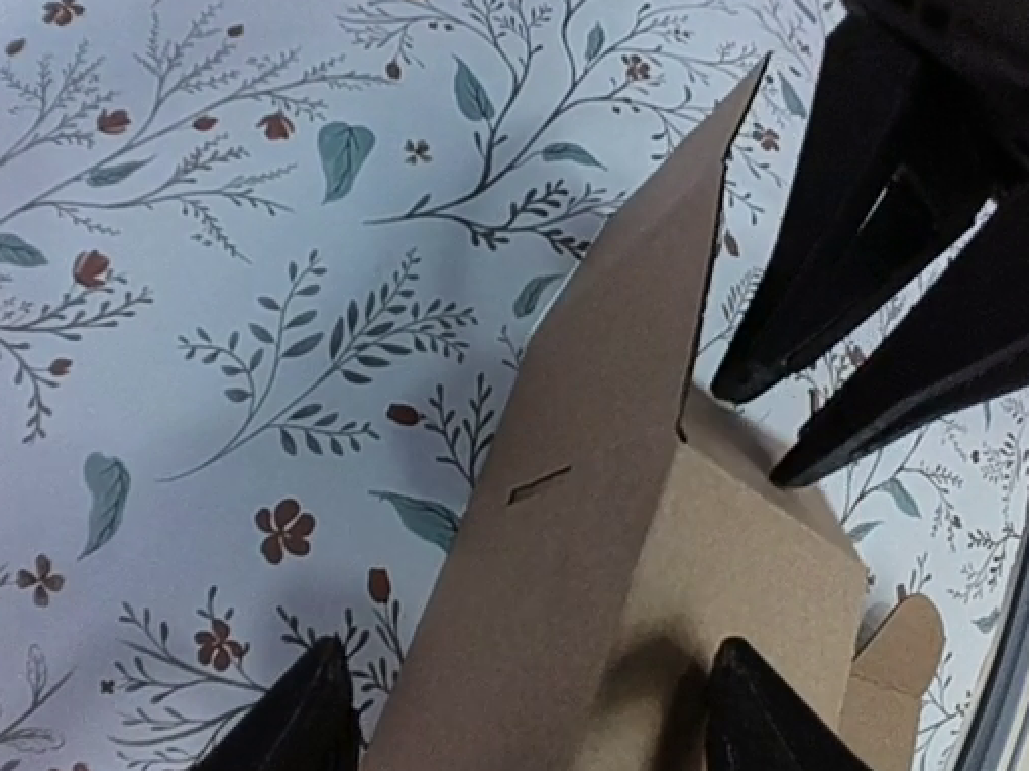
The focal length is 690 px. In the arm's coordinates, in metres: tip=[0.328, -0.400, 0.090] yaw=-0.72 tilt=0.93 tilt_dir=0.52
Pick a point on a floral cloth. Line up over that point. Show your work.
Floral cloth: pixel (267, 130)
Spot straight below the gripper: (459, 662)
Gap right in the picture ≈ -0.056 m
Gap up in the picture ≈ 0.155 m
Picture right, in the arm's axes = (cos(yaw), sin(yaw)) = (cos(-0.72), sin(-0.72)) = (0.752, -0.659)
Picture up, in the arm's axes = (-sin(yaw), cos(yaw)) = (0.659, 0.752)
Move = gap right * picture right + gap up * picture up = -0.056 * (0.752, -0.659) + 0.155 * (0.659, 0.752) = (0.060, 0.153) m
New position = tip + move = (0.328, -0.400) + (0.060, 0.153) = (0.388, -0.247) m
Length of the move = sqrt(0.060^2 + 0.153^2) = 0.164 m
Lined up to begin with (within 0.02 m)? 0.164 >= 0.02, so no
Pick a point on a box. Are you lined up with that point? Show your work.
Box: pixel (630, 539)
Spot straight below the gripper: (459, 662)
Gap right in the picture ≈ 0.014 m
Gap up in the picture ≈ 0.022 m
Picture right, in the arm's axes = (cos(yaw), sin(yaw)) = (cos(-0.72), sin(-0.72)) = (0.752, -0.659)
Picture up, in the arm's axes = (-sin(yaw), cos(yaw)) = (0.659, 0.752)
Move = gap right * picture right + gap up * picture up = 0.014 * (0.752, -0.659) + 0.022 * (0.659, 0.752) = (0.025, 0.007) m
New position = tip + move = (0.328, -0.400) + (0.025, 0.007) = (0.353, -0.393) m
Length of the move = sqrt(0.025^2 + 0.007^2) = 0.026 m
Lined up (within 0.02 m)? 0.026 >= 0.02, so no
